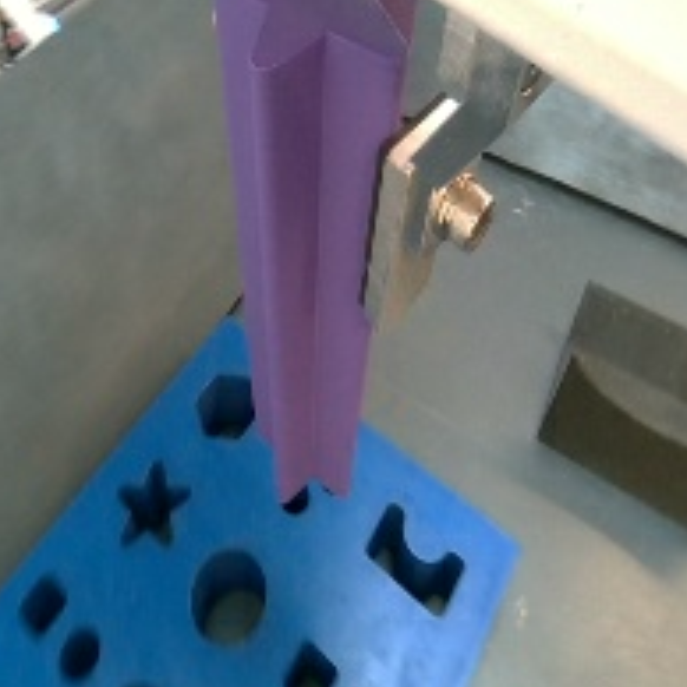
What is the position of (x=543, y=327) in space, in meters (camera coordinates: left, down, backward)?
(-0.167, -0.010, -0.482)

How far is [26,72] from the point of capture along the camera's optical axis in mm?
361

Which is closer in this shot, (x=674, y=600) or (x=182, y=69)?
(x=674, y=600)

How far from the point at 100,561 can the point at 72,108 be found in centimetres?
24.1

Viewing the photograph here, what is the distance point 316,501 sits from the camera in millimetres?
338

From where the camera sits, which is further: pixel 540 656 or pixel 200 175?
pixel 200 175

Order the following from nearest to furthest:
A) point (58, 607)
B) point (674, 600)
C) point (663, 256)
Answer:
point (58, 607)
point (674, 600)
point (663, 256)

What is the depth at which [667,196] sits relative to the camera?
53.6 cm

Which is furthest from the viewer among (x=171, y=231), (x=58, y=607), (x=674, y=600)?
(x=171, y=231)

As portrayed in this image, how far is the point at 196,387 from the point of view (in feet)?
1.224

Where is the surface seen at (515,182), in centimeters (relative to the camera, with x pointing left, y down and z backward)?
(-17.2, -12.2, -57.5)

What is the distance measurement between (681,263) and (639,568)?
24.4 cm

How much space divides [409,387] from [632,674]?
19.8 centimetres

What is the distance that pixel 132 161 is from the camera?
412 millimetres

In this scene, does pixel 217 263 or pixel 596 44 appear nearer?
pixel 596 44

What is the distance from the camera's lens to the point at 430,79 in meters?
0.597

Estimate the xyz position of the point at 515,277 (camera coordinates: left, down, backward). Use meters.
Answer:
(-0.152, -0.044, -0.510)

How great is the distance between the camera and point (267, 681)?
286mm

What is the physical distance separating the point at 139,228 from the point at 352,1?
0.328m

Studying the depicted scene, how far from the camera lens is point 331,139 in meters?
0.133

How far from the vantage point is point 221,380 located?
38.3cm

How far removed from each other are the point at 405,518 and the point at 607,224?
13.50 inches

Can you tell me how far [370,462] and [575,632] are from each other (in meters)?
0.151
